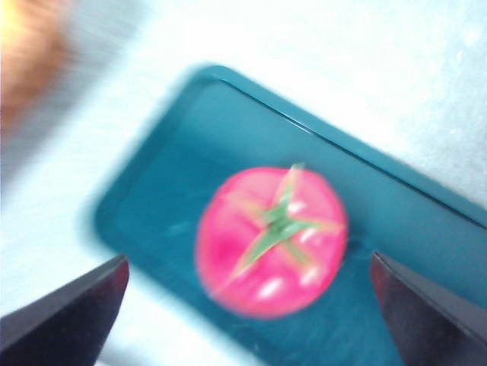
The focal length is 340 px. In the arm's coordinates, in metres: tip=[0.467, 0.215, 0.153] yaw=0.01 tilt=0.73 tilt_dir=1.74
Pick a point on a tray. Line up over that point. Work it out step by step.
Tray: at (152, 191)
Where the gripper would land: (264, 275)
Gap right in the picture ≈ -0.086 m
Gap up in the picture ≈ 0.064 m
Picture right, in the arm's axes = (cos(yaw), sin(yaw)) = (cos(0.01), sin(0.01)) = (1.000, 0.010)
Picture up, in the arm's axes = (-sin(yaw), cos(yaw)) = (-0.010, 1.000)
Move = gap right × picture right + gap up × picture up = -0.086 × (1.000, 0.010) + 0.064 × (-0.010, 1.000) = (-0.087, 0.063) m
Goal = tip + move = (0.467, 0.215) + (-0.087, 0.063) = (0.380, 0.278) m
Distance to move = √((-0.087)² + 0.063²) = 0.107 m
Already lined up (within 0.02 m)? 0.107 ≥ 0.02, so no
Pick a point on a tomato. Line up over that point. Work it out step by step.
Tomato: at (271, 242)
Where the gripper would land: (264, 275)
Gap right in the picture ≈ 0.004 m
Gap up in the picture ≈ 0.015 m
Picture right, in the arm's axes = (cos(yaw), sin(yaw)) = (cos(0.01), sin(0.01)) = (1.000, 0.010)
Picture up, in the arm's axes = (-sin(yaw), cos(yaw)) = (-0.010, 1.000)
Move = gap right × picture right + gap up × picture up = 0.004 × (1.000, 0.010) + 0.015 × (-0.010, 1.000) = (0.004, 0.015) m
Goal = tip + move = (0.467, 0.215) + (0.004, 0.015) = (0.471, 0.230) m
Distance to move = √(0.004² + 0.015²) = 0.016 m
Already lined up (within 0.02 m)? 0.016 < 0.02, so yes
